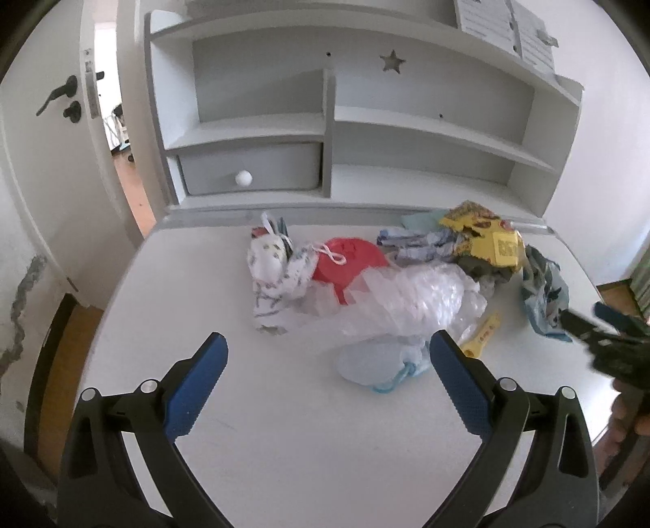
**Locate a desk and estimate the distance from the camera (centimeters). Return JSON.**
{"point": [284, 427], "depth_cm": 15.7}

